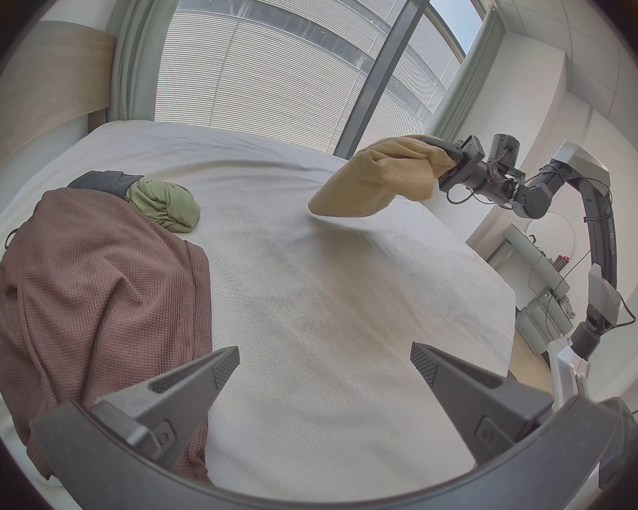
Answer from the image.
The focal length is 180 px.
Q1. Length of the straight line joining the point at (360, 381) and the point at (226, 200) (inches)?
A1. 15 inches

Q2. What's the camera's distance to the point at (379, 119) (inches)?
A2. 49 inches

Q3. is the point at (226, 200) behind the point at (360, 381) depth-wise
Reply YES or NO.
A3. YES

